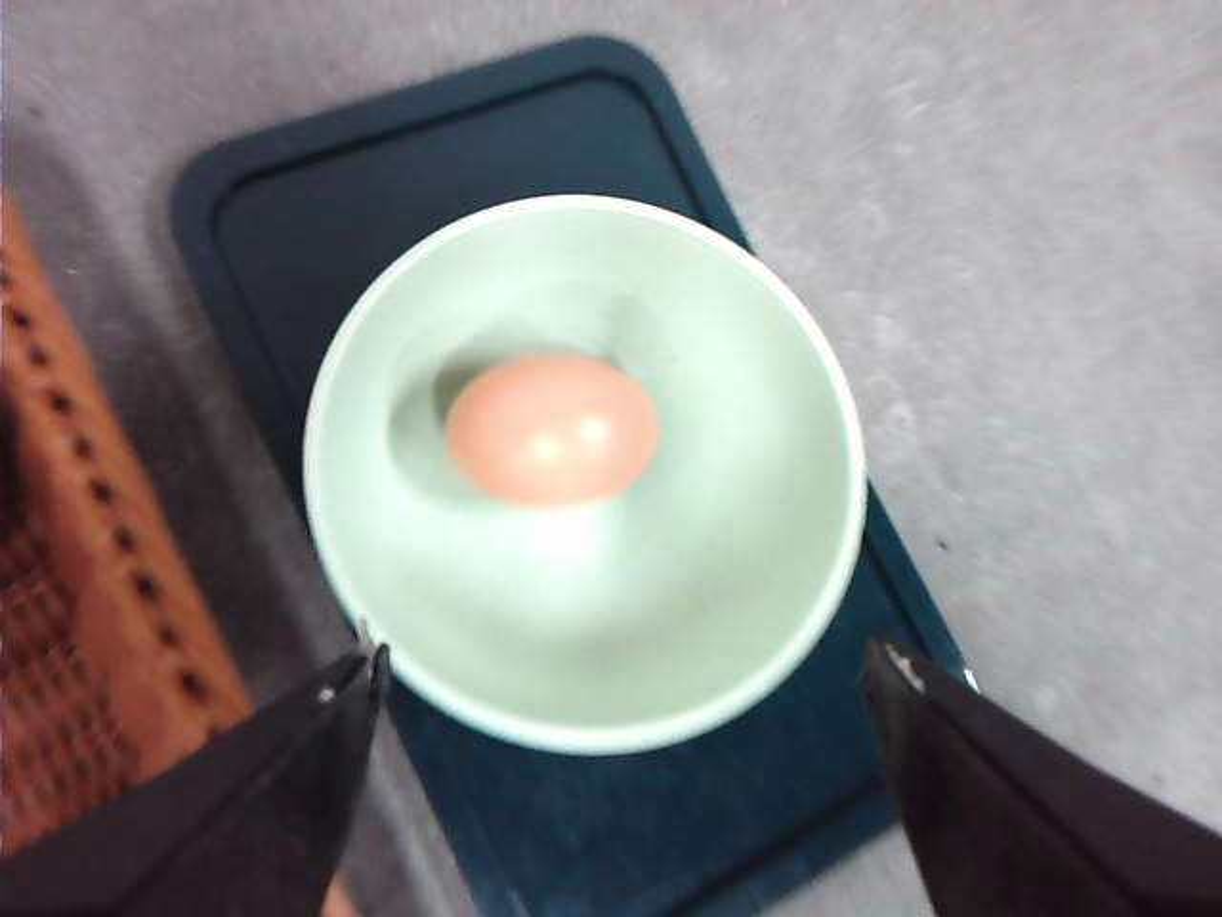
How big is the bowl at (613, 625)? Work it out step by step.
Real size: about 13.7 cm
Opposite edges: (304, 474), (863, 474)
Size in the image = 863 - 304 = 559 px
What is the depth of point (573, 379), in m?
0.26
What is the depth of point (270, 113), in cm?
27.2
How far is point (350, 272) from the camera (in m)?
0.27
